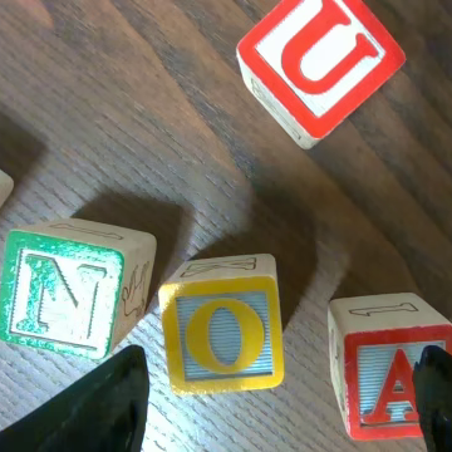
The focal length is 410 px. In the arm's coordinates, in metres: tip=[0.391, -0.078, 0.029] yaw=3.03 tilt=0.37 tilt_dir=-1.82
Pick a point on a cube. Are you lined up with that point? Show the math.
Cube: pixel (78, 261)
Where the gripper would land: (272, 357)
Error right in the picture ≈ -0.048 m
Error up in the picture ≈ 0.024 m
Picture right, in the arm's axes = (cos(yaw), sin(yaw)) = (cos(3.03), sin(3.03)) = (-0.994, 0.111)
Picture up, in the arm's axes = (-sin(yaw), cos(yaw)) = (-0.111, -0.994)
Move = error right × picture right + error up × picture up = -0.048 × (-0.994, 0.111) + 0.024 × (-0.111, -0.994) = (0.045, -0.029) m
Goal = tip + move = (0.391, -0.078) + (0.045, -0.029) = (0.436, -0.107) m
Length of the move = √(0.045² + (-0.029)²) = 0.054 m
Lined up (within 0.02 m)? 0.054 ≥ 0.02, so no
